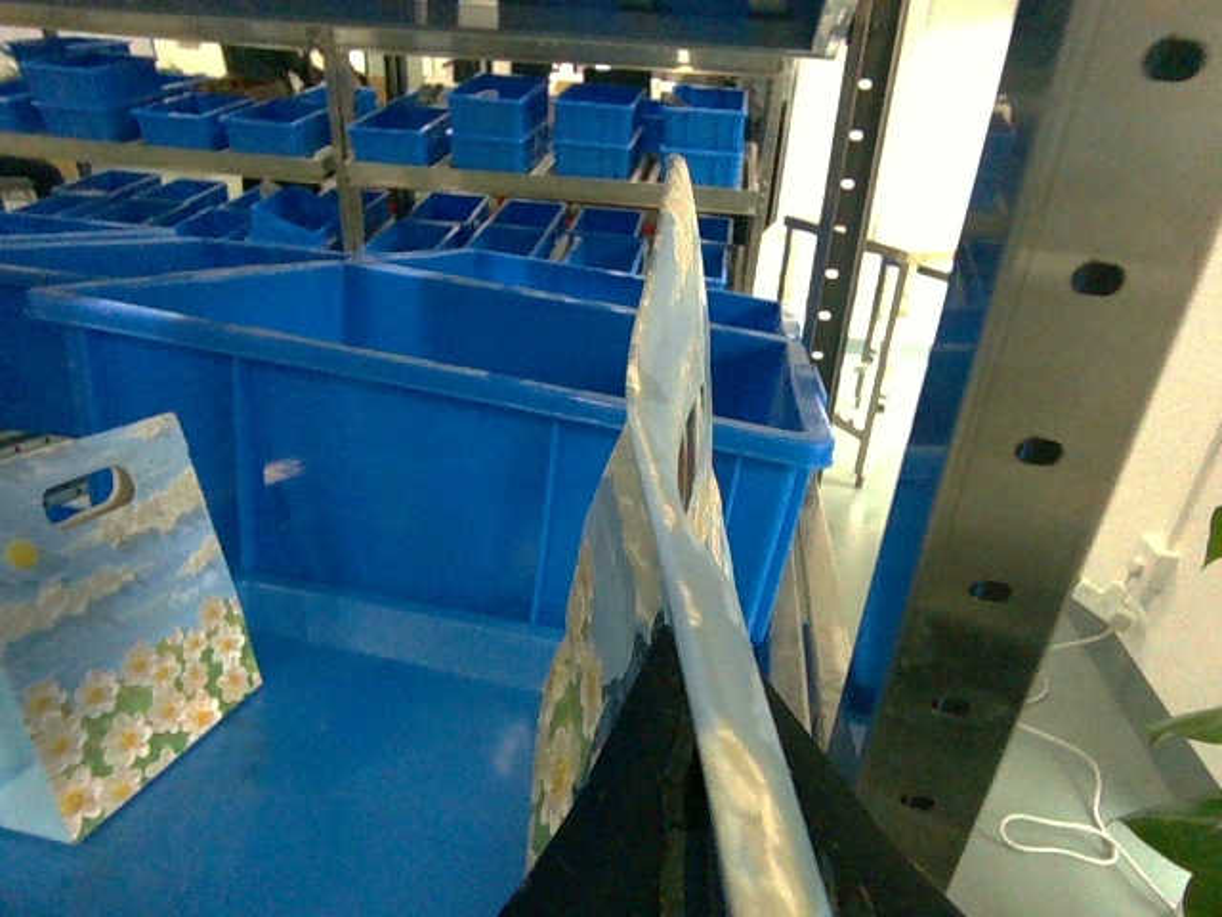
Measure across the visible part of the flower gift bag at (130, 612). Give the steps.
Real size: about 16.3 cm
Edges: (130, 426), (130, 797)
Apparent size = 797 - 426 = 371 px
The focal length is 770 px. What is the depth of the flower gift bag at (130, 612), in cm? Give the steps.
Distance = focal length * real size / apparent size = 770 * 16.3 / 371 = 33.8 cm
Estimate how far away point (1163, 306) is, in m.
0.19
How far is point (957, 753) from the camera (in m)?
0.27
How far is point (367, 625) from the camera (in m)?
0.46
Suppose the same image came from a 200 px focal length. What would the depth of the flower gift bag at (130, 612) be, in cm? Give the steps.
Distance = focal length * real size / apparent size = 200 * 16.3 / 371 = 8.8 cm
